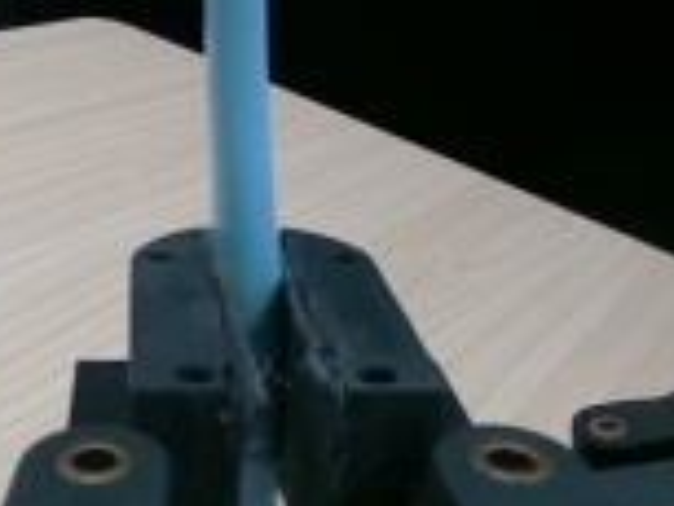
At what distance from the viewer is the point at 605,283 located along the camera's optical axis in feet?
1.629

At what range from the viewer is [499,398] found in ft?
1.241

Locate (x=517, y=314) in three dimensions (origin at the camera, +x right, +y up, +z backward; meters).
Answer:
(0.077, -0.027, -0.443)

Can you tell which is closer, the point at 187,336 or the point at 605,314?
the point at 187,336

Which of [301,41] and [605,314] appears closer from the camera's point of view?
[605,314]

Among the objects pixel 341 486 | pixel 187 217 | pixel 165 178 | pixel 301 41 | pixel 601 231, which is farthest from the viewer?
pixel 301 41

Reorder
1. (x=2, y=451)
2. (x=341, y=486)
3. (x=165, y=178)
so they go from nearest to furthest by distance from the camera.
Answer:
1. (x=341, y=486)
2. (x=2, y=451)
3. (x=165, y=178)

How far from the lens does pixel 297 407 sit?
91 mm

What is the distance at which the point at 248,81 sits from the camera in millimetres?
102

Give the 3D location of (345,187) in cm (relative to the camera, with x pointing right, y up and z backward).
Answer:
(0.3, 3.5, -52.0)

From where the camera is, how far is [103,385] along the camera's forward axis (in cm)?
8.8

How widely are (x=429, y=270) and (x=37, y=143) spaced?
205mm

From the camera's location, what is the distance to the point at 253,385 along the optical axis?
3.55 inches

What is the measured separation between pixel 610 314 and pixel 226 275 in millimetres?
388

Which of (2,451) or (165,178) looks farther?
(165,178)

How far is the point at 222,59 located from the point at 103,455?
0.048m

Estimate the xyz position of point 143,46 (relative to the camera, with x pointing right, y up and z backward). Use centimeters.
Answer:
(-13.5, 14.3, -64.9)

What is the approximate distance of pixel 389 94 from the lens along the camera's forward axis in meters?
1.169

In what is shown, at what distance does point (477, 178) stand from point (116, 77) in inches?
8.94

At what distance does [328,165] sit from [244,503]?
0.454 m

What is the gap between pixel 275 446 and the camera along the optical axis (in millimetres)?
95

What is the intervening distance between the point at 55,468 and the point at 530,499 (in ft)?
0.113

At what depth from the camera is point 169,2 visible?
1330 mm
